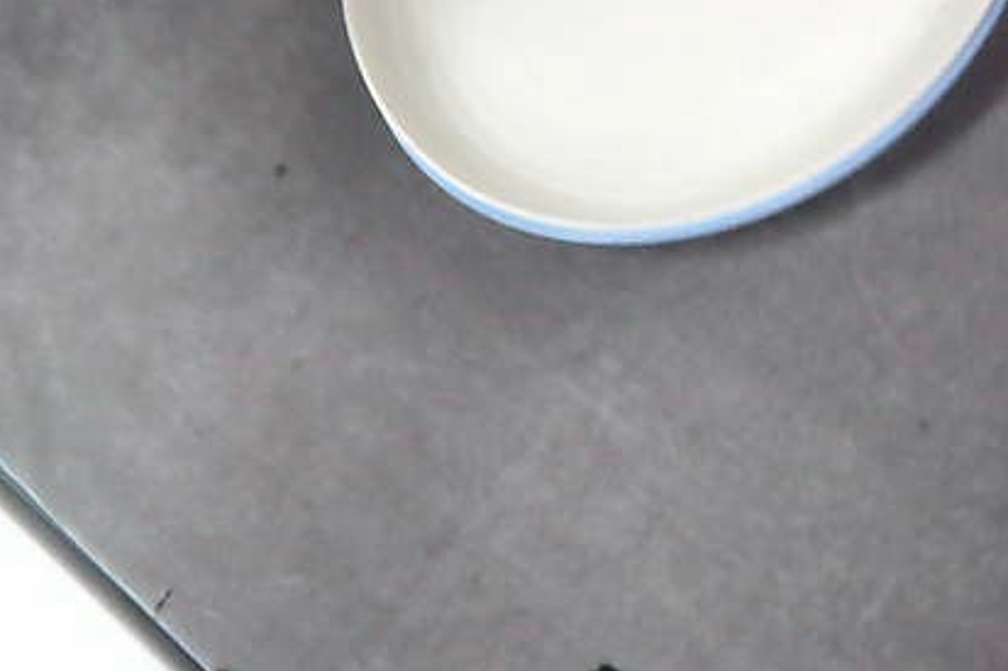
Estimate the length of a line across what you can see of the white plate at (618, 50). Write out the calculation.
True size ≈ 18.3 cm
Opposite edges: (355, 52), (972, 52)
Size in pixels = 972 - 355 = 617 px
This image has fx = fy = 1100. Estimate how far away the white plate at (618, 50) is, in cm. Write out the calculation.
Distance = focal length * true size / size in pixels = 1100 * 18.3 / 617 = 32.6 cm
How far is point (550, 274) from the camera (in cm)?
34.7
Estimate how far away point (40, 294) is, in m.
0.428
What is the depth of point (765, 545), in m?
0.302
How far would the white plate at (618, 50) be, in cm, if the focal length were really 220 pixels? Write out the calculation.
Distance = focal length * true size / size in pixels = 220 * 18.3 / 617 = 6.5 cm
